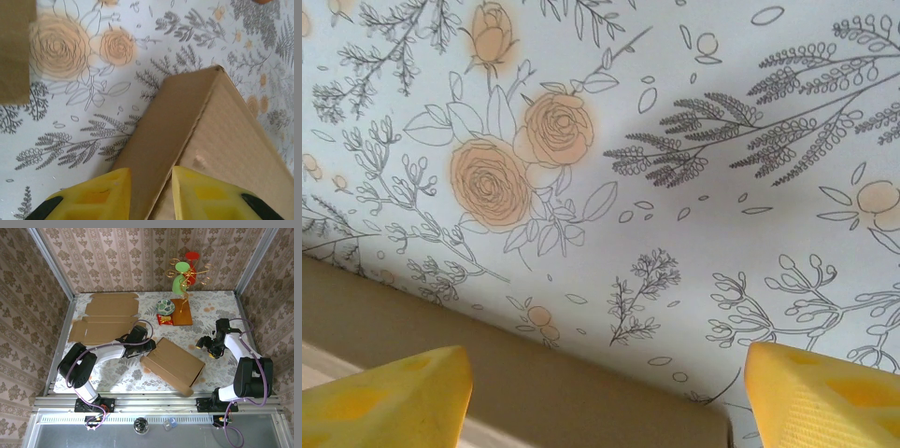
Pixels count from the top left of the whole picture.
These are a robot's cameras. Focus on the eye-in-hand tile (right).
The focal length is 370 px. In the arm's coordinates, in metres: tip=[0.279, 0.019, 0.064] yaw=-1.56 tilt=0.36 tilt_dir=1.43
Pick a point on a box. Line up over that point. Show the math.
Box: pixel (535, 392)
Where the gripper would land: (655, 265)
Offset right in the picture ≈ -0.043 m
Offset up in the picture ≈ -0.054 m
Picture right, in the arm's axes = (cos(yaw), sin(yaw)) = (cos(-1.56), sin(-1.56)) = (0.011, -1.000)
Picture up, in the arm's axes = (-sin(yaw), cos(yaw)) = (1.000, 0.011)
Move = offset right × picture right + offset up × picture up = -0.043 × (0.011, -1.000) + (-0.054) × (1.000, 0.011) = (-0.054, 0.042) m
Target = tip + move = (0.279, 0.019) + (-0.054, 0.042) = (0.225, 0.061) m
Distance to move = √((-0.054)² + 0.042²) = 0.068 m
Lined up before moving (within 0.02 m)? 0.068 ≥ 0.02, so no
